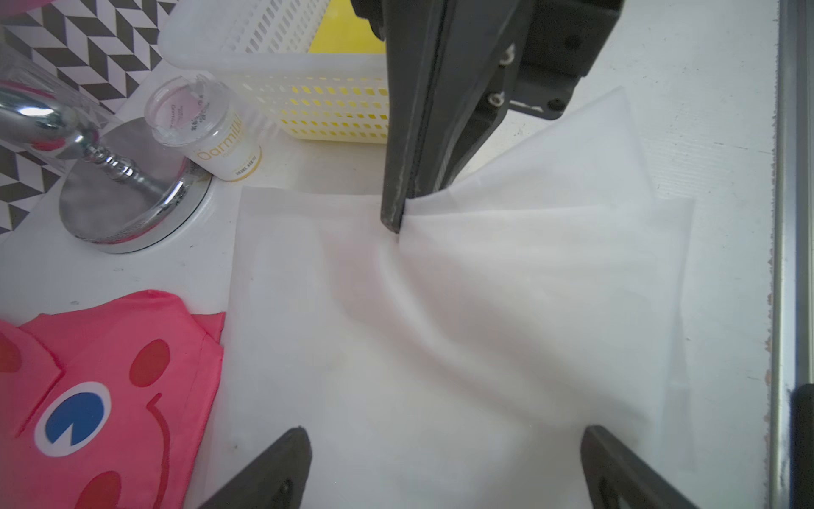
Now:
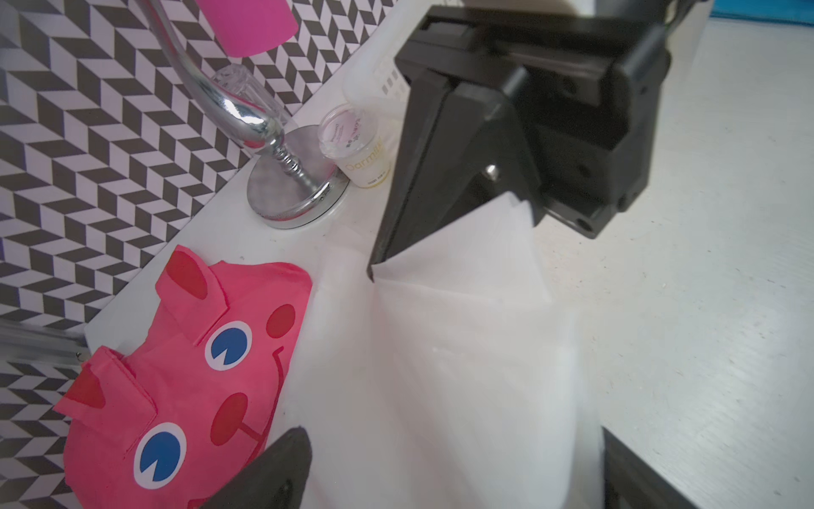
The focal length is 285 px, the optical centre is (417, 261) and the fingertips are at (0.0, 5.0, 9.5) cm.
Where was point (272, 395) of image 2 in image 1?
[157, 459]
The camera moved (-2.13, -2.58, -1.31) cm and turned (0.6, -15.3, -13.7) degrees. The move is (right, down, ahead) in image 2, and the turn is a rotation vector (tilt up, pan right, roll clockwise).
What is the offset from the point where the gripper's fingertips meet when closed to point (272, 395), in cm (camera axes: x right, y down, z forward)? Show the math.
Same point in image 1: (157, 459)
Lens distortion: small, but non-square pixels can throw off triangulation
Estimated depth ~ 27.8 cm
Right of the camera ~ -14.3 cm
Down from the camera ~ 12.3 cm
From the fingertips = (right, down, depth) - fingertips = (-14.3, 12.3, 27.8) - (0.0, 5.0, 9.5) = (-14.3, 7.3, 18.3) cm
Between the fingers? no
